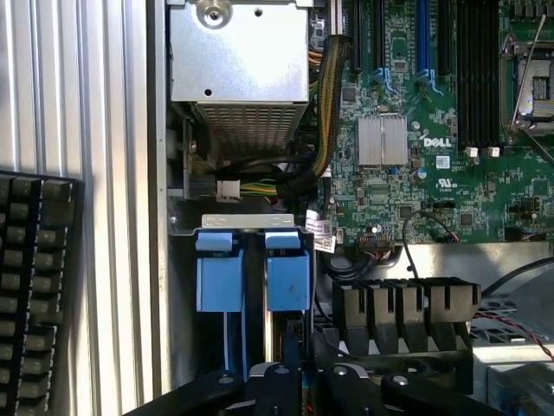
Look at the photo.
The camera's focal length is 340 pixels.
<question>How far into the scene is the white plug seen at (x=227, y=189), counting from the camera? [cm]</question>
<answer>The white plug seen at (x=227, y=189) sits about 21.3 centimeters away.</answer>
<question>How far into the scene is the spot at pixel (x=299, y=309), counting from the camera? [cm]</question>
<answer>The spot at pixel (x=299, y=309) sits about 16.5 centimeters away.</answer>
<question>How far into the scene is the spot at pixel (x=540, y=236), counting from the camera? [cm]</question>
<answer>The spot at pixel (x=540, y=236) sits about 31.2 centimeters away.</answer>
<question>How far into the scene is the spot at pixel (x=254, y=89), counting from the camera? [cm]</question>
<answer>The spot at pixel (x=254, y=89) sits about 15.3 centimeters away.</answer>
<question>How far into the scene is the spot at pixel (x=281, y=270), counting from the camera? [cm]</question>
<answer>The spot at pixel (x=281, y=270) sits about 16.4 centimeters away.</answer>
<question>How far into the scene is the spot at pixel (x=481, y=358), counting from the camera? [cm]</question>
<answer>The spot at pixel (x=481, y=358) sits about 23.1 centimeters away.</answer>
